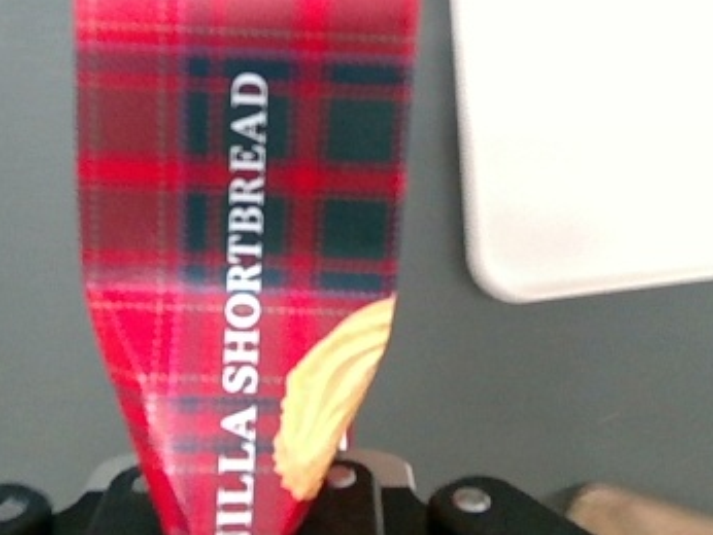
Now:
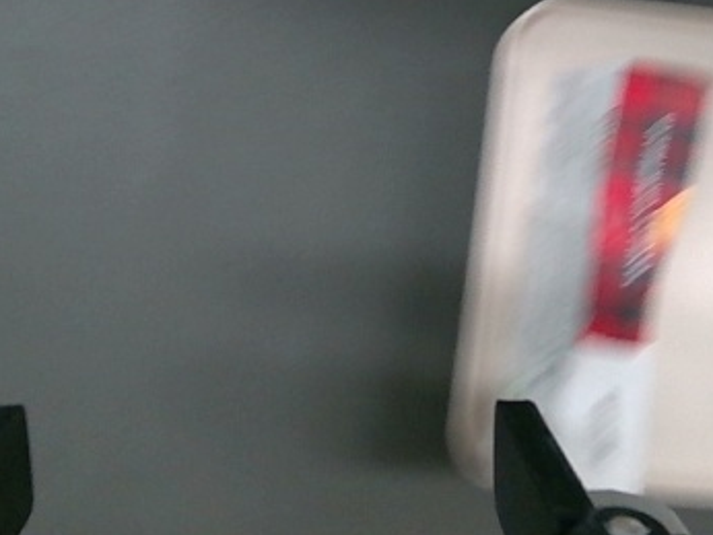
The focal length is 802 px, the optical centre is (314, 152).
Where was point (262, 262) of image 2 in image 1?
hidden
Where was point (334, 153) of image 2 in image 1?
hidden
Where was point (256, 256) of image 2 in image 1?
hidden
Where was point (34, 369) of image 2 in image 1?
hidden
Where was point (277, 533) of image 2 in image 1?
hidden
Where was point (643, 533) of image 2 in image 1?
on the gripper
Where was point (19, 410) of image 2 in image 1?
on the gripper
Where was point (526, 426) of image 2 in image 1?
on the gripper
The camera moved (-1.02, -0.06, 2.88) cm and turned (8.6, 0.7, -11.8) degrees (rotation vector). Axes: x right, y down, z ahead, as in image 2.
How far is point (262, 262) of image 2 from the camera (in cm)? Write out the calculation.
Match in image 1: hidden, so can't triangulate
Depth ≈ 42.8 cm
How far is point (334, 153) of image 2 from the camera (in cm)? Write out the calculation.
Match in image 1: hidden, so can't triangulate
Depth ≈ 42.7 cm
